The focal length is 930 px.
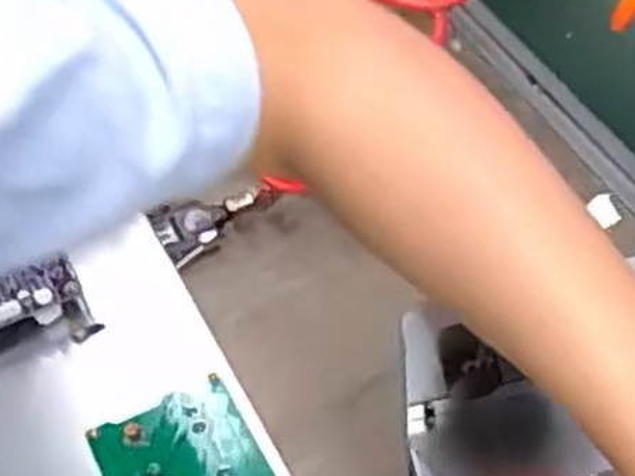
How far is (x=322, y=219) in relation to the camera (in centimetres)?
79.4

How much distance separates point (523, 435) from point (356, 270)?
0.924ft

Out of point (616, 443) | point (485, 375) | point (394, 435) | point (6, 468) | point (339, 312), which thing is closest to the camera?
point (616, 443)

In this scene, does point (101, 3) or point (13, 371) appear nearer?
point (101, 3)

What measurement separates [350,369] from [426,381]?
9.81 inches

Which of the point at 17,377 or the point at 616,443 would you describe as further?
the point at 17,377

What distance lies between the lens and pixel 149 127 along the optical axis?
0.876 feet

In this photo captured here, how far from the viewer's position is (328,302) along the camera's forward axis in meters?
0.76

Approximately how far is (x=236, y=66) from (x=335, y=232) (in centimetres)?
51.2

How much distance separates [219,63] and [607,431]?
16.3 cm

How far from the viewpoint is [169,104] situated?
268 millimetres

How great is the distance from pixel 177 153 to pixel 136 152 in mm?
12

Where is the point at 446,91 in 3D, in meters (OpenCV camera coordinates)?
(0.041, -0.046, 0.298)

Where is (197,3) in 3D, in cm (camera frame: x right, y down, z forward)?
(-3.2, -6.5, 27.7)

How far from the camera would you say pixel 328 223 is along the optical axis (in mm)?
790

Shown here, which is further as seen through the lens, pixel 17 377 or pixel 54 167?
pixel 17 377

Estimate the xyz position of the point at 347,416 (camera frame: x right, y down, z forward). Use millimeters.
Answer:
(23, 133, 694)

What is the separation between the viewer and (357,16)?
0.30 m

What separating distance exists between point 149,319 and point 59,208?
289mm

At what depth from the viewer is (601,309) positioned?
0.28 m

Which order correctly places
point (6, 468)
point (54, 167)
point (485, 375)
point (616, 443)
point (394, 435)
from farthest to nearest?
point (394, 435) > point (6, 468) > point (485, 375) > point (616, 443) > point (54, 167)

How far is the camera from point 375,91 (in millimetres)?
288

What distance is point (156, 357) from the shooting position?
20.88 inches
